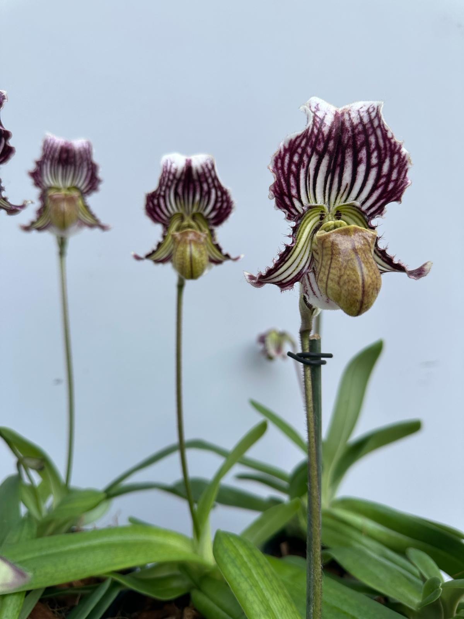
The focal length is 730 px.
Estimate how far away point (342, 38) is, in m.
0.494
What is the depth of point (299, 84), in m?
0.497
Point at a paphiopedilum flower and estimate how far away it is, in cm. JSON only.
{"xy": [336, 205], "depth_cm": 27.2}
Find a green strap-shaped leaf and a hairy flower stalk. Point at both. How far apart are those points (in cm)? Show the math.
Green strap-shaped leaf: at (196, 446), depth: about 43.2 cm
Hairy flower stalk: at (186, 249), depth: about 33.1 cm
Offset in the image plane: about 10.8 cm
Depth offset = 43.2 - 33.1 = 10.1 cm
Total distance = sqrt(offset in the image plane^2 + depth offset^2) = sqrt(10.8^2 + 10.1^2) = 14.8 cm
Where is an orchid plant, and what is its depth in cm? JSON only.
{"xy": [64, 219], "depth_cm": 38.5}
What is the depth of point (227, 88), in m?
0.496
